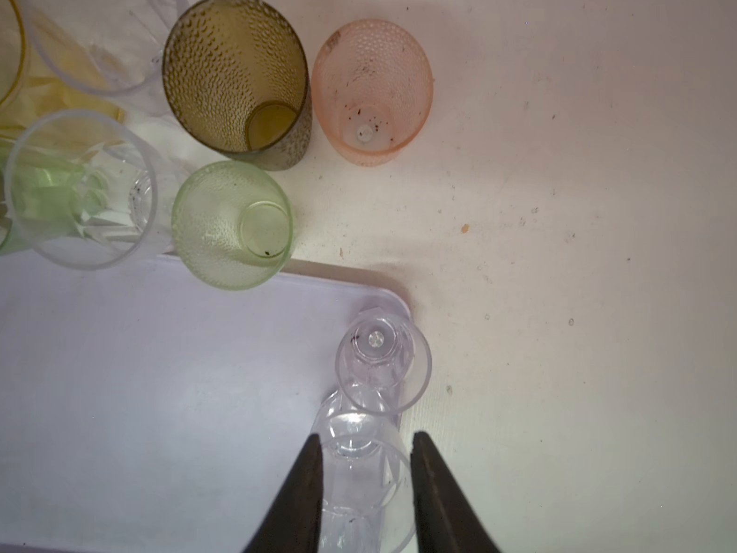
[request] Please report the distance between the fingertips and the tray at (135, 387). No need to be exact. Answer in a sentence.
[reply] From the fingertips, the distance to the tray at (135, 387) comes to 0.28 meters.
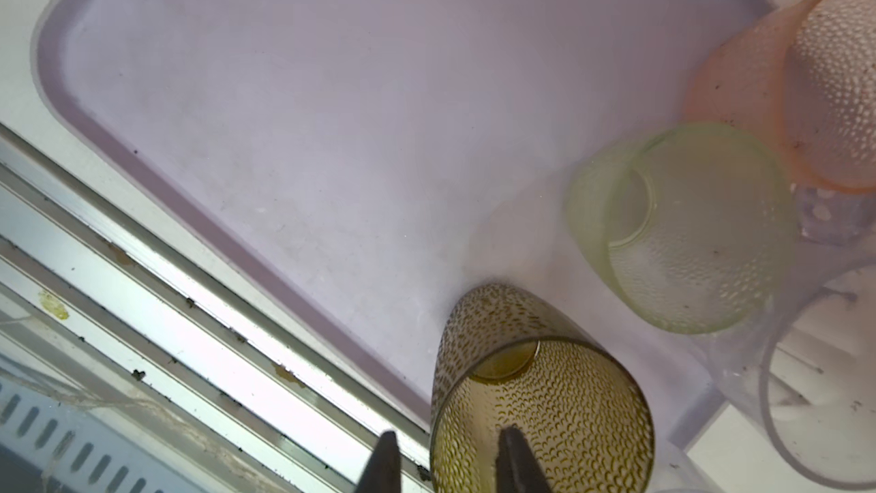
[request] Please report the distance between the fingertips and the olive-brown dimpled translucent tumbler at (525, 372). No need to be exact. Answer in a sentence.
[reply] From the fingertips, the distance to the olive-brown dimpled translucent tumbler at (525, 372) comes to 0.16 meters.
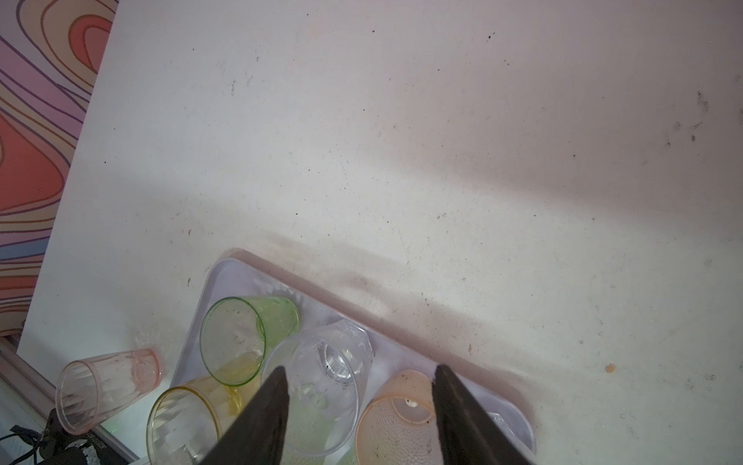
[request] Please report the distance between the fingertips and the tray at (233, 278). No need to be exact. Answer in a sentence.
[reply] From the fingertips, the distance to the tray at (233, 278) comes to 0.29 meters.
